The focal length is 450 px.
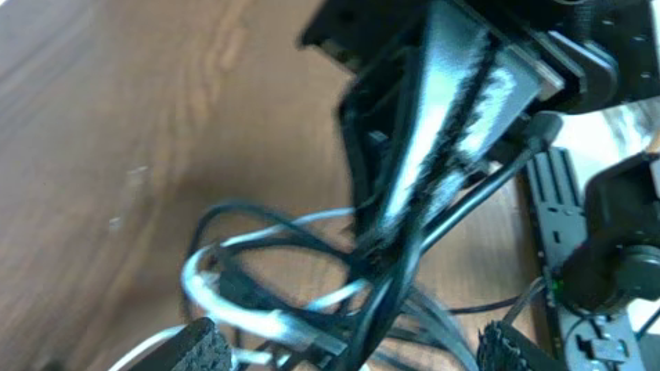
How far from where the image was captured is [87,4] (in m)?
0.69

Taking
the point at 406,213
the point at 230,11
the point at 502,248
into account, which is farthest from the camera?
the point at 230,11

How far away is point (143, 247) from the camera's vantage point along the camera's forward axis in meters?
0.44

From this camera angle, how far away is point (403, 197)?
121 millimetres

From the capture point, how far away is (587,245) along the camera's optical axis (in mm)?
373

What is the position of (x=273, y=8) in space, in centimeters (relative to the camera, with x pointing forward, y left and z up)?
(73.3, 9.1, 28.5)

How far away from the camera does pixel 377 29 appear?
0.550ft

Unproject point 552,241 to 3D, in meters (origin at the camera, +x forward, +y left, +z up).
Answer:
(0.452, -0.231, -0.058)

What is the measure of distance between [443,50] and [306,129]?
0.43m

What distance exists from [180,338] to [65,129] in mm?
531

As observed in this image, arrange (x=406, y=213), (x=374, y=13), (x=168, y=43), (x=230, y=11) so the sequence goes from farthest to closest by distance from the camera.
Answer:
1. (x=230, y=11)
2. (x=168, y=43)
3. (x=374, y=13)
4. (x=406, y=213)

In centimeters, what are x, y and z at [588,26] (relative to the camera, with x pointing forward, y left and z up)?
(20.9, -12.5, 7.6)

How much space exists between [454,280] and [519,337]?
375 mm

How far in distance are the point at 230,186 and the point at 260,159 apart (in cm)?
5.1

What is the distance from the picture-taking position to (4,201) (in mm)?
462

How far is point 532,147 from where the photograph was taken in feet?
0.57

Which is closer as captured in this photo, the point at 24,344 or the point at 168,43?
the point at 24,344

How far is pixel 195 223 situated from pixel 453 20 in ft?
1.24

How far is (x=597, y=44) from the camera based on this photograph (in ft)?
0.70

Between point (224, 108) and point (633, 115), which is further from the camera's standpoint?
point (633, 115)

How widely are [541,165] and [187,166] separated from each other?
412mm

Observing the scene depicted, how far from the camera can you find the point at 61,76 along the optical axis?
0.59 meters

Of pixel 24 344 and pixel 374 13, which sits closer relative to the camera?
pixel 374 13
